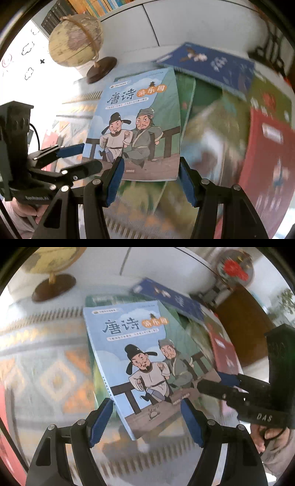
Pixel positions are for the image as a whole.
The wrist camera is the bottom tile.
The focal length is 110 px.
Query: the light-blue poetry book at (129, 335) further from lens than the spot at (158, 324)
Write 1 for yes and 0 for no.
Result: 0
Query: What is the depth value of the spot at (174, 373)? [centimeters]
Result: The distance between the lens and the spot at (174, 373) is 15.7 centimeters.
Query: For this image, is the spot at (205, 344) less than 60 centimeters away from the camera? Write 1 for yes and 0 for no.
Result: 1
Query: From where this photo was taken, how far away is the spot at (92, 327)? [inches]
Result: The distance from the camera to the spot at (92, 327) is 5.8 inches.
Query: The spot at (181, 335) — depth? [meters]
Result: The spot at (181, 335) is at a depth of 0.192 meters.
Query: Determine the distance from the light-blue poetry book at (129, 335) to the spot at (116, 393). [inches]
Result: The distance from the light-blue poetry book at (129, 335) to the spot at (116, 393) is 3.5 inches.
